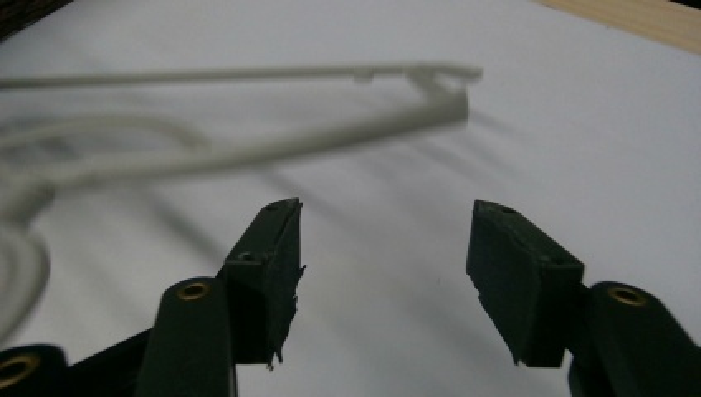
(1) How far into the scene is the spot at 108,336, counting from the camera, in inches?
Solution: Roughly 7 in.
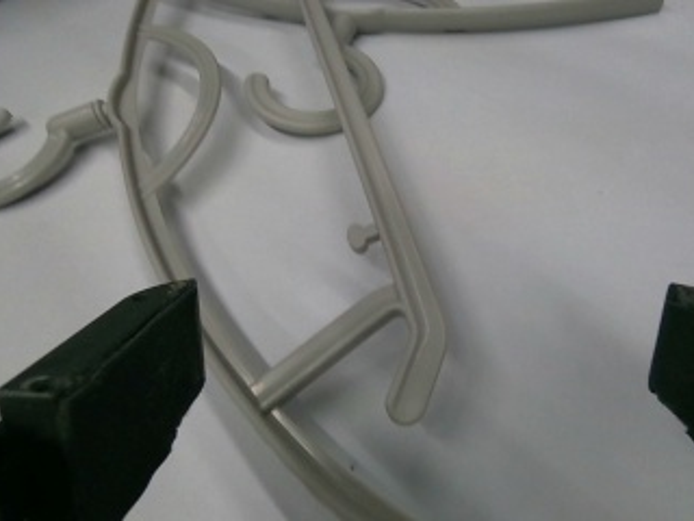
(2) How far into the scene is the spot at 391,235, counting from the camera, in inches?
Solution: Roughly 7 in.
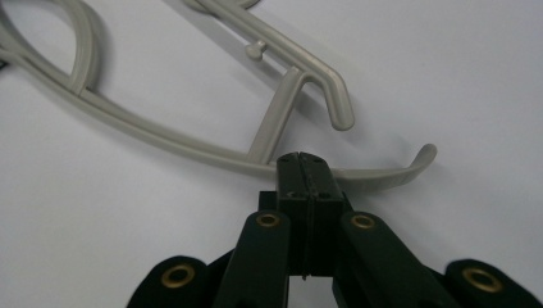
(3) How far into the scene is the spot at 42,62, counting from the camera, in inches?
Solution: Roughly 6 in.
